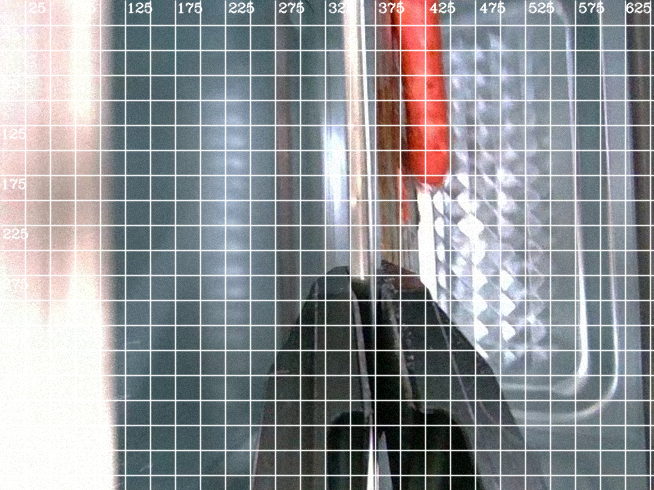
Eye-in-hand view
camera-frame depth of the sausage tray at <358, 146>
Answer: ~0.080 metres
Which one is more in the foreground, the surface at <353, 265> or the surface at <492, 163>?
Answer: the surface at <353, 265>
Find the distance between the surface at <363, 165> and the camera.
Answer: ~0.080 metres
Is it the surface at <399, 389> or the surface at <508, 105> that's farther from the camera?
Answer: the surface at <508, 105>
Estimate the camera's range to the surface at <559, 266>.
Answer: ~0.246 metres
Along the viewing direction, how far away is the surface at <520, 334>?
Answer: ~0.251 metres
